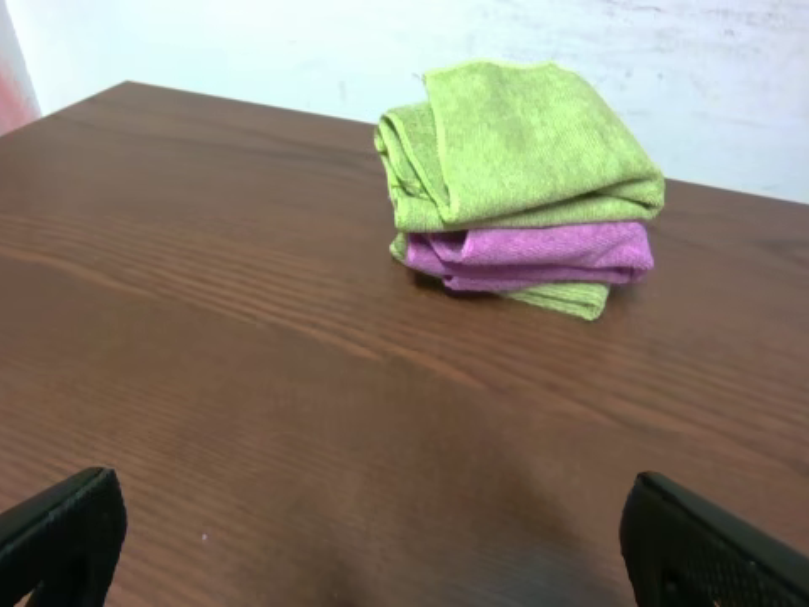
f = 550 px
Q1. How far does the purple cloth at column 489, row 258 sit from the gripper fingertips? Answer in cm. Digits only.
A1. 24.5

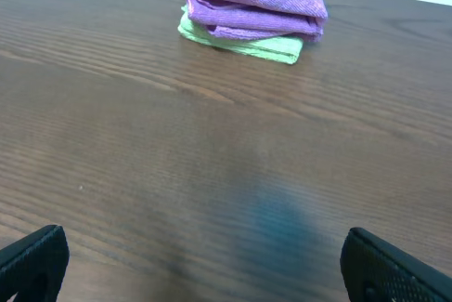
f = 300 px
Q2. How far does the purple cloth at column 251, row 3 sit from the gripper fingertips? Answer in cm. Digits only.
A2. 27.5

